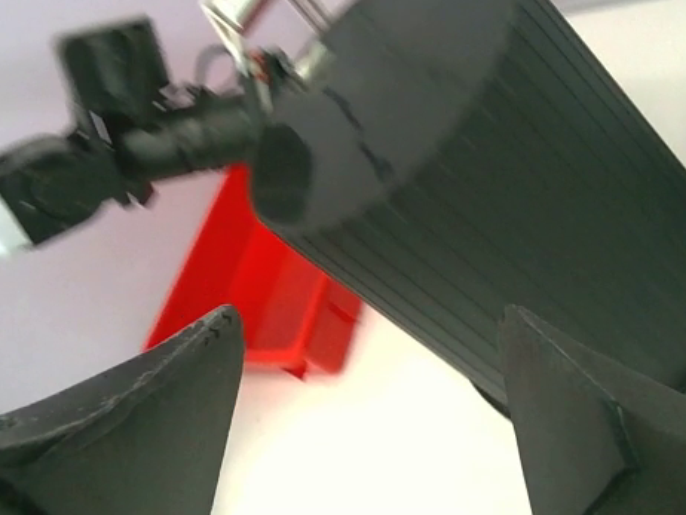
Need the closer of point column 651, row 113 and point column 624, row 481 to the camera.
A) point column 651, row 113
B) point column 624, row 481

B) point column 624, row 481

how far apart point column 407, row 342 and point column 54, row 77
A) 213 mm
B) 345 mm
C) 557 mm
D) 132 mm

C) 557 mm

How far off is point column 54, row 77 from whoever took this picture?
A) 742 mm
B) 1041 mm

A) 742 mm

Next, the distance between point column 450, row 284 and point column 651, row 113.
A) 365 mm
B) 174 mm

A) 365 mm

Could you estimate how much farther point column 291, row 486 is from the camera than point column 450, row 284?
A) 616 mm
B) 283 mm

B) 283 mm

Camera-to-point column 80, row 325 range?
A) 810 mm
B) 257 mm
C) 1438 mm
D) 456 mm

A) 810 mm

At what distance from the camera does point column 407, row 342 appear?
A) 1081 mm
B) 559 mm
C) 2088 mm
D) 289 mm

B) 559 mm

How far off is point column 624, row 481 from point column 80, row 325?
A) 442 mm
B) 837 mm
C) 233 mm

B) 837 mm

